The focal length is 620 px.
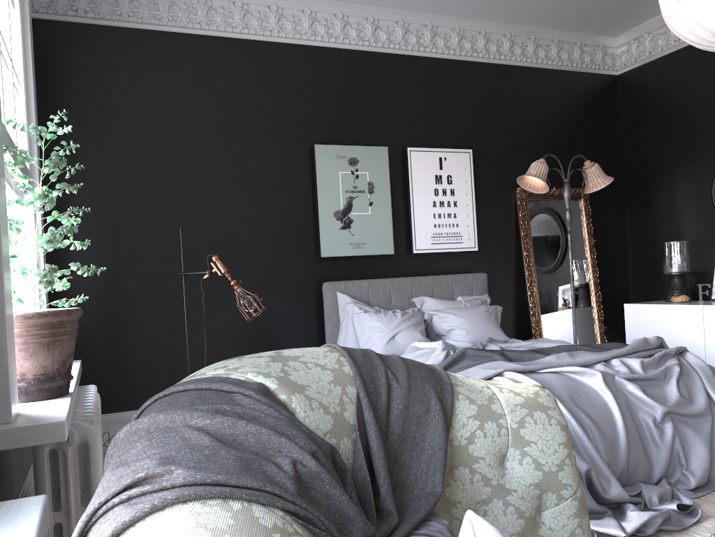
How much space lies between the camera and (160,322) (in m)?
5.25

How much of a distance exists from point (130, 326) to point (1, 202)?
3281mm

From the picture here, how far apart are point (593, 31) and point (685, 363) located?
14.6 feet

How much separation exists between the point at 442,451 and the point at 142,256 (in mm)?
4249

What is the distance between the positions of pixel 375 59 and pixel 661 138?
3286 mm

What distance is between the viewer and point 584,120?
23.2ft

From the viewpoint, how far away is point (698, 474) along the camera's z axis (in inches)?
137

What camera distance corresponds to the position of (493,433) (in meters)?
1.68

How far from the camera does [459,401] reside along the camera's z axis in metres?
1.70

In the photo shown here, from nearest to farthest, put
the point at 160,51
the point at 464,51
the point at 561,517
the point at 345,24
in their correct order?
the point at 561,517 < the point at 160,51 < the point at 345,24 < the point at 464,51

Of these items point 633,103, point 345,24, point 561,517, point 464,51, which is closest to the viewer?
point 561,517

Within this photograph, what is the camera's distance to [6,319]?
1975mm

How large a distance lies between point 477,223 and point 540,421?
4.83 m

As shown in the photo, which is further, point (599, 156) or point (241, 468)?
point (599, 156)

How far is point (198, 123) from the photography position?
5401mm

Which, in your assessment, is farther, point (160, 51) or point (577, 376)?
point (160, 51)

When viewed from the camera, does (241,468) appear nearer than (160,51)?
Yes

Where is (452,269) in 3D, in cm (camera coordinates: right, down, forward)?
(97, -12, 636)

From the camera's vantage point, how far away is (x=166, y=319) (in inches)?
207

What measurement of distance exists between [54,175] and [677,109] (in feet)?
20.8

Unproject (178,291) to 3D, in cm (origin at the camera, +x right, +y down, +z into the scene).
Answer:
(-153, 9, 530)

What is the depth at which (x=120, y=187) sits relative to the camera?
16.9ft

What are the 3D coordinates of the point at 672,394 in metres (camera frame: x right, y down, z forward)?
(1.89, 0.68, 3.71)
